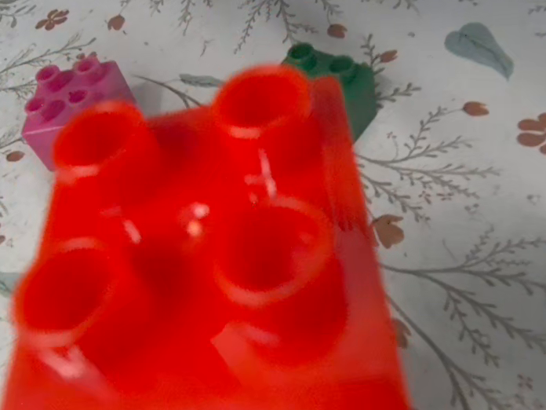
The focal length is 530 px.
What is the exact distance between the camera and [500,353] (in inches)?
5.08

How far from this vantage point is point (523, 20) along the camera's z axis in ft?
0.656

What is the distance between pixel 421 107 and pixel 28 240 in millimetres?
144

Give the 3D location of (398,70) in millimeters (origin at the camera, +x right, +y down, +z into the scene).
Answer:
(47, -47, 198)

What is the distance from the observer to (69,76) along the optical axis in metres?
0.206

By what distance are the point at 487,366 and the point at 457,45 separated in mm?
119

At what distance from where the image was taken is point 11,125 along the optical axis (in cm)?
22.9

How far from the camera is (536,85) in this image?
179 mm

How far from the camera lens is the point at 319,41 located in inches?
8.60

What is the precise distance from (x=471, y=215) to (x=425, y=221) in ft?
0.045

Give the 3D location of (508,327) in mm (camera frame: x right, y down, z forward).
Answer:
(61, 30, 132)

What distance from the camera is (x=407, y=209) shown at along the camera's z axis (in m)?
0.161

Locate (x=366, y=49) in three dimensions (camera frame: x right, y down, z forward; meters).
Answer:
(0.037, -0.057, 0.209)

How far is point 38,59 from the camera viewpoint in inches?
10.04

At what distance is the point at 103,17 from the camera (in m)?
0.264
